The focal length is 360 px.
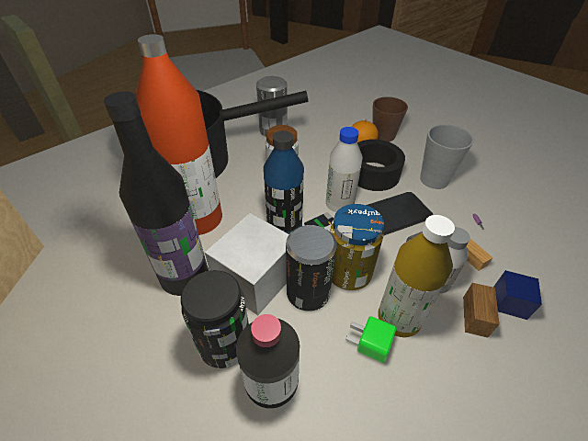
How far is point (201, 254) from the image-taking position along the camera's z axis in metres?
0.536

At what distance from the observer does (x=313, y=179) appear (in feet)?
2.433

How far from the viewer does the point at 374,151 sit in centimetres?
76.0

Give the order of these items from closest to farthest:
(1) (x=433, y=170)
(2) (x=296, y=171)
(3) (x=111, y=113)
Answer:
(3) (x=111, y=113), (2) (x=296, y=171), (1) (x=433, y=170)

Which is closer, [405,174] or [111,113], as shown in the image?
[111,113]

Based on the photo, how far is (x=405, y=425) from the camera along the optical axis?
432mm

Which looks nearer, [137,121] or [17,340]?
[137,121]

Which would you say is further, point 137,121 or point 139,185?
point 139,185

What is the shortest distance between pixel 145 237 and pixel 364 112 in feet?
2.170

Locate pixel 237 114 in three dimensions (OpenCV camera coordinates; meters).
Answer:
(-0.109, -0.205, 0.704)

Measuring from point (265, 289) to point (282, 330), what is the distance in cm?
12.9

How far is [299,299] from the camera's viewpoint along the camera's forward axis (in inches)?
20.20

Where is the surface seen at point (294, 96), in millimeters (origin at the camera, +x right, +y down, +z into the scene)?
(1, -238, 696)

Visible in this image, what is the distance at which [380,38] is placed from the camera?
1268 millimetres

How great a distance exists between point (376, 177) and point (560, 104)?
64.6cm

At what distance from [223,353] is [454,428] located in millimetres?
288

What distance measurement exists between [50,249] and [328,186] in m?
0.485

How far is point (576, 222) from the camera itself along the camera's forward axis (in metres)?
0.662

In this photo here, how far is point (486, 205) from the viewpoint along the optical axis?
2.272 feet

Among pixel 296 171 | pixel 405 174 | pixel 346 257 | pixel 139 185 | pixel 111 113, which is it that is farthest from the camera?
pixel 405 174

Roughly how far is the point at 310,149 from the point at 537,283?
19.48 inches

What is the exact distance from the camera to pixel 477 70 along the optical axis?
3.596ft

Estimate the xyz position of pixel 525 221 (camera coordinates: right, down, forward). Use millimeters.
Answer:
(421, 3, 663)
